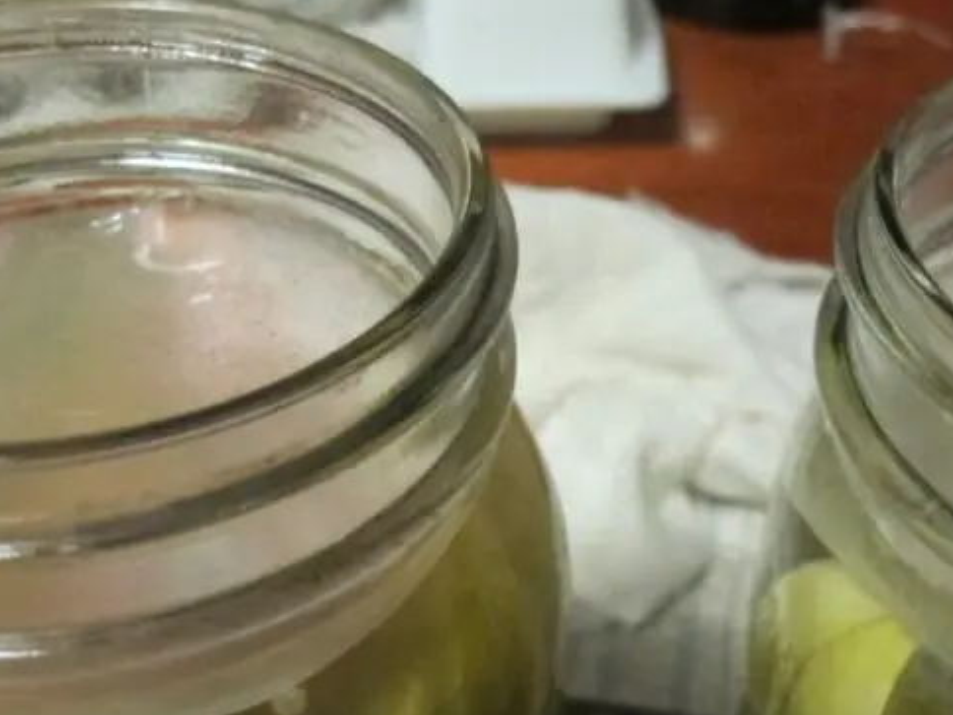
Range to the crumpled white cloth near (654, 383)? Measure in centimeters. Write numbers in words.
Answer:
forty-one centimetres
